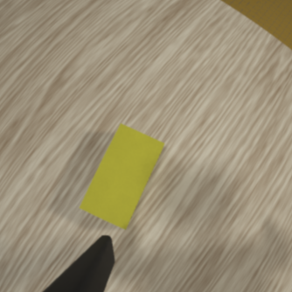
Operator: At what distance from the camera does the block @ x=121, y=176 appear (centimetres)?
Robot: 19.3 cm
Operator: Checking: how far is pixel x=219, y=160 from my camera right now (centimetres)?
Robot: 22.1 cm
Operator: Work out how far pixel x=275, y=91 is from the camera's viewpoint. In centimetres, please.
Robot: 24.2 cm
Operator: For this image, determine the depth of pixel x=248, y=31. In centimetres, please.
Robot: 25.9 cm
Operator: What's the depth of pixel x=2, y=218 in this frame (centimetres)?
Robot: 20.1 cm
